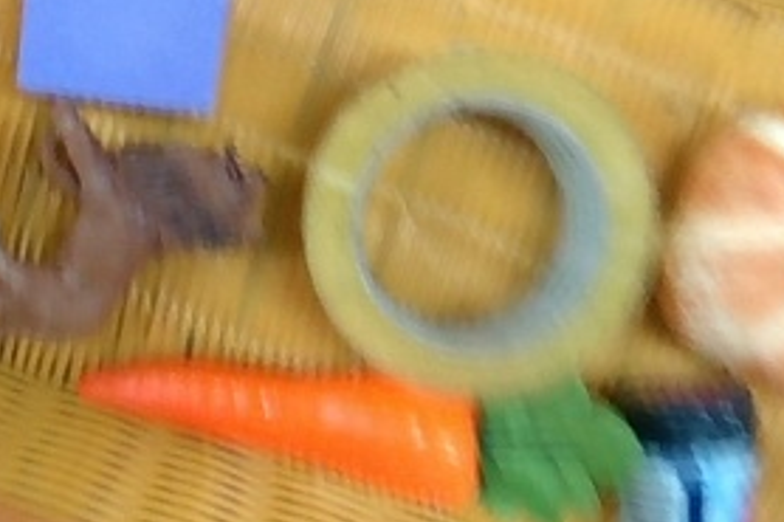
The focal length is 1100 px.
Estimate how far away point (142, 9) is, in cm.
31.9
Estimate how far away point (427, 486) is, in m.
0.370
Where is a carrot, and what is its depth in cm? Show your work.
Location: (404, 438)
Edges: (131, 365), (477, 459)
Apparent span = √((477 - 131)² + (459 - 365)²) = 359 px
True span ≈ 12.4 cm
Distance from the camera = focal length · true span / apparent span = 1100 · 12.4 / 359 = 38.0 cm
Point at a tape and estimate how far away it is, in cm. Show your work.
Location: (573, 317)
Edges: (303, 224), (655, 224)
Apparent span = 655 - 303 = 352 px
True span ≈ 11.3 cm
Distance from the camera = focal length · true span / apparent span = 1100 · 11.3 / 352 = 35.3 cm
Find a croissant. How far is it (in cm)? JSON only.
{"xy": [762, 294], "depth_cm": 35.0}
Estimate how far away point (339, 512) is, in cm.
39.3
